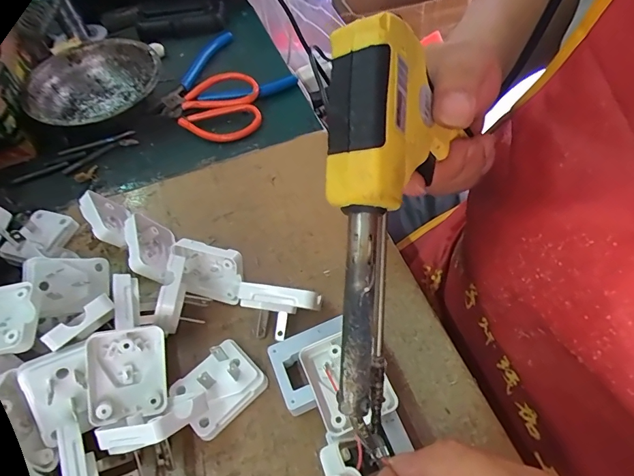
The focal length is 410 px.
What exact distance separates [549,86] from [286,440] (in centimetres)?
26.5

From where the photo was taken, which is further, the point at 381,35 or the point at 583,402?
the point at 583,402

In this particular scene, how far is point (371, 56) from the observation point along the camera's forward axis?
16.7 cm

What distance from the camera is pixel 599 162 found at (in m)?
0.21

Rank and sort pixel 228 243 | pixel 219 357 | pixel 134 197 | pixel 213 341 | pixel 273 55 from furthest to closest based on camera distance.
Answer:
1. pixel 273 55
2. pixel 134 197
3. pixel 228 243
4. pixel 213 341
5. pixel 219 357

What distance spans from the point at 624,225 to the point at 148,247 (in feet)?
0.92

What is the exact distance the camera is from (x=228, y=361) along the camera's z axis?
0.24 metres

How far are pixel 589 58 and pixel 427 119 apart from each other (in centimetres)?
10.5

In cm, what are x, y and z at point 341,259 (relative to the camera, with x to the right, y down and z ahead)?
(1.8, 1.5, 29.0)

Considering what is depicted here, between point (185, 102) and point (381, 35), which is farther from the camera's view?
point (185, 102)

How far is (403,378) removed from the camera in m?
0.24

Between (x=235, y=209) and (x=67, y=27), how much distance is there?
37.8 centimetres

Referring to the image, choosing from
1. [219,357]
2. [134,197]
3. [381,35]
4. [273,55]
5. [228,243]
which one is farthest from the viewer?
[273,55]

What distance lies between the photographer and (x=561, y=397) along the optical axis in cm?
21.7

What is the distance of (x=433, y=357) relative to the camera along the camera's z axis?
0.25 meters

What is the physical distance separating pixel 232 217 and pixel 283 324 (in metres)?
0.11

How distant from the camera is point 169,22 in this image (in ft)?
1.58

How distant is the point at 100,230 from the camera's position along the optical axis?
27.9 centimetres

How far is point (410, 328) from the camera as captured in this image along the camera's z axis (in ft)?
0.84

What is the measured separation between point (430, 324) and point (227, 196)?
0.19 m

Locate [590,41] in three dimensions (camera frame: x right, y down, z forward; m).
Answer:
(0.149, -0.107, 0.222)

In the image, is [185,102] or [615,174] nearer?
[615,174]

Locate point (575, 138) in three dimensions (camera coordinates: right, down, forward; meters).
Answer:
(0.147, -0.057, 0.232)
